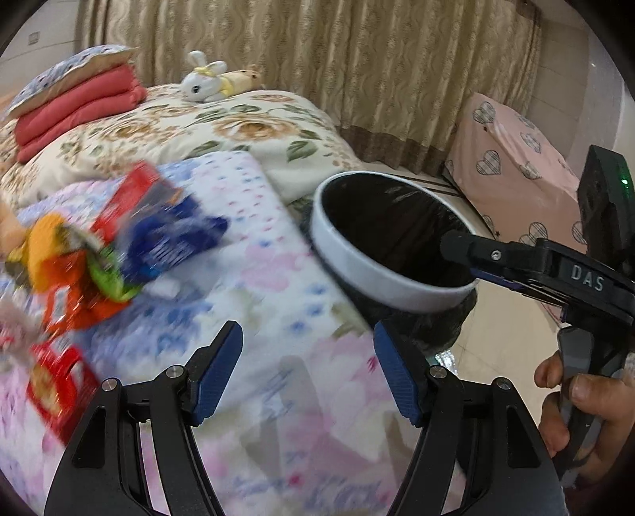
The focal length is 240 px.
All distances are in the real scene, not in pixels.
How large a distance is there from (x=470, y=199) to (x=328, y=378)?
5.650 feet

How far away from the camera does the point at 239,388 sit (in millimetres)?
136

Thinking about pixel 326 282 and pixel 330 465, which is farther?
pixel 326 282

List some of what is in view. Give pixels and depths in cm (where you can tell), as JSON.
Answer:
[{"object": "pink heart-print cover", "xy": [512, 175]}, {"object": "pastel floral blanket", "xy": [258, 270], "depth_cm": 20.7}, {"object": "blue bag", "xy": [171, 242], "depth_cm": 15.9}, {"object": "white-rimmed bin", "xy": [381, 274], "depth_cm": 17.6}, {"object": "floral quilt", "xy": [238, 131], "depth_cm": 43.1}]

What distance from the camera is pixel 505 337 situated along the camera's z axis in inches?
28.45

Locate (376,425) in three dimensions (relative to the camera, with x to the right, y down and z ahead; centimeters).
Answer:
(4.6, 10.6, 12.7)

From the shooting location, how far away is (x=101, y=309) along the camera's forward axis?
0.451 ft

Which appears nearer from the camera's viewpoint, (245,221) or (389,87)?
(245,221)

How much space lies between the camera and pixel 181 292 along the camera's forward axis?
0.182 meters

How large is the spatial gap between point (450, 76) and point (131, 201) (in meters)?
1.886

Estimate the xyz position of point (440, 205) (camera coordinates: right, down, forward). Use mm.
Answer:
(182, -75, 289)

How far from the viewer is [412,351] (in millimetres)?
87

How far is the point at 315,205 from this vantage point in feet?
0.738

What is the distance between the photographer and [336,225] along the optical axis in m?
0.301

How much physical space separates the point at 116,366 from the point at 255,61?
155.3cm

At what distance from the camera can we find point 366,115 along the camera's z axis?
139.8 cm

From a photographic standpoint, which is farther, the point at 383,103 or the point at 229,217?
the point at 383,103

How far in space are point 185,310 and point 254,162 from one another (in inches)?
11.01
